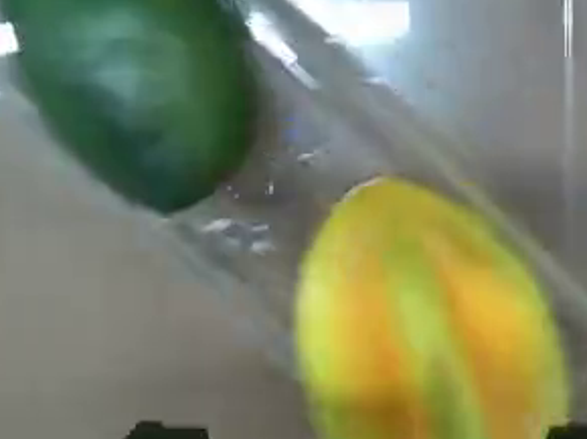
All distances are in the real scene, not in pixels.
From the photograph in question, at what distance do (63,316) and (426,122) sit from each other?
0.15 metres

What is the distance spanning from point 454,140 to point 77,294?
0.474 feet

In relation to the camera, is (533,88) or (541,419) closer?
(541,419)

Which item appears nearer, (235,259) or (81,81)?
(81,81)

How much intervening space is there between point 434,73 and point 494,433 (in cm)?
12.9

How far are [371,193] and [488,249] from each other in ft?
0.12

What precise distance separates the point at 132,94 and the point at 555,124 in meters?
0.15

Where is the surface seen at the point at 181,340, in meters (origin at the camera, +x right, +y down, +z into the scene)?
(-0.039, 0.044, 0.295)

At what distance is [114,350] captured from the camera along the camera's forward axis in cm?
29.8

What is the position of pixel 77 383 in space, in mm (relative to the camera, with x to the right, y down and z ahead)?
(-76, 59, 301)

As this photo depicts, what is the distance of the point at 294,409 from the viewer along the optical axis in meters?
0.30

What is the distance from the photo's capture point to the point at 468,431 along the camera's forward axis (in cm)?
19.8

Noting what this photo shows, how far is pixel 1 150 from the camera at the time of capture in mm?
290

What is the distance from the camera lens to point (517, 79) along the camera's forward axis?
27.0 cm

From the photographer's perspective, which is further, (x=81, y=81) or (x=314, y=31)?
(x=314, y=31)

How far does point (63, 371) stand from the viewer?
0.986 ft

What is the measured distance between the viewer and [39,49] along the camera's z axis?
7.94 inches

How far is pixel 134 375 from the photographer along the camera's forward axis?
299 millimetres

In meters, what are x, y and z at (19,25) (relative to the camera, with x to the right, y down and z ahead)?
(-0.066, -0.048, 0.204)

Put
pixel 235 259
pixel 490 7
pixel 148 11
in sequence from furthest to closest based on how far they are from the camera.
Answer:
pixel 235 259 → pixel 490 7 → pixel 148 11

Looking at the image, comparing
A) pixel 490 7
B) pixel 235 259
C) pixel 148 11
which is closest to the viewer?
pixel 148 11

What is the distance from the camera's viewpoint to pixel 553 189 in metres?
0.28
